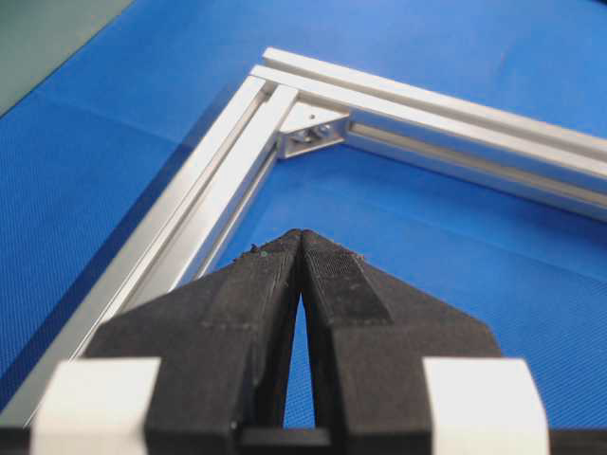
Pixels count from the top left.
Prompt: How far back from the lens is the surface at column 599, row 98? In centimeters, please.
Response: 36.9

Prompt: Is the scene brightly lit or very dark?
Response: Brightly lit

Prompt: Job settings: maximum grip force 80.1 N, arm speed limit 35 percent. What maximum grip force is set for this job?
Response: The maximum grip force is set to 80.1 N.

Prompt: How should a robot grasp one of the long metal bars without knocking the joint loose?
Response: Grip it squarely across its sides and avoid twisting it against the joint.

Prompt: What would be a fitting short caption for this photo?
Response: Gripper above a metal frame corner

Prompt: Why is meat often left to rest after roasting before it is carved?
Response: Resting helps the meat hold on to its juices when it is cut.

